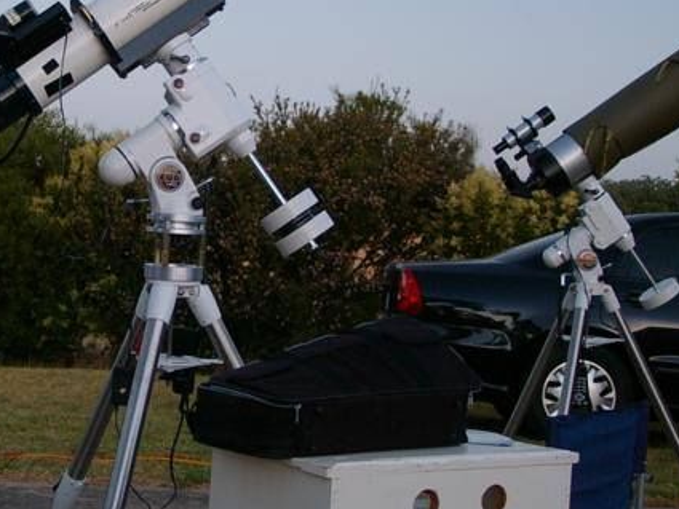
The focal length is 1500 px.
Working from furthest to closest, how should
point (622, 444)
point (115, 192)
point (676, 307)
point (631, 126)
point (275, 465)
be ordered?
point (115, 192) > point (676, 307) > point (631, 126) > point (622, 444) > point (275, 465)

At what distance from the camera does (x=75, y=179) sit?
1490cm

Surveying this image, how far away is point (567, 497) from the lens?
396 centimetres

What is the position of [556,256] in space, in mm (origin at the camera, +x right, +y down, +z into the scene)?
(956, 5, 6839)

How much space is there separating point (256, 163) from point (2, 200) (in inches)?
416

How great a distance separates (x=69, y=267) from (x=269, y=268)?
2162mm

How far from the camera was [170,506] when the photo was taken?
7321 millimetres

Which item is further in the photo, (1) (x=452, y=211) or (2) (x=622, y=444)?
(1) (x=452, y=211)

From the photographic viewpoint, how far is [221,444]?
3.56 meters

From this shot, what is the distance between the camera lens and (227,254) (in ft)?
47.0

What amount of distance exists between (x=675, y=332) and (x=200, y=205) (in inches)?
205

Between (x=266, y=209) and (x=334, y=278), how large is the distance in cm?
104

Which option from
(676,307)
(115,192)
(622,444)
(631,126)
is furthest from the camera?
(115,192)

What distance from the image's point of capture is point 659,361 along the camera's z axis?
9.45 meters

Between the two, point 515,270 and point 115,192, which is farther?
point 115,192

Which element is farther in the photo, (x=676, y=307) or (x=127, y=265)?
(x=127, y=265)

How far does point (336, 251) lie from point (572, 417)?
32.6 ft

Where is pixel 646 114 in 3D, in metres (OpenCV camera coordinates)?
(1.39, -0.65, 7.08)

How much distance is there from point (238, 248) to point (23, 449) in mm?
5598

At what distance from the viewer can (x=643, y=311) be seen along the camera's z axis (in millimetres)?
9467

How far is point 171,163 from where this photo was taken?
4.84 metres

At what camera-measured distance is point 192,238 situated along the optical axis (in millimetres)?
4951

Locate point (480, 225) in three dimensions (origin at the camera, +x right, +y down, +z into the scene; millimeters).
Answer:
(1315, -275, 14461)
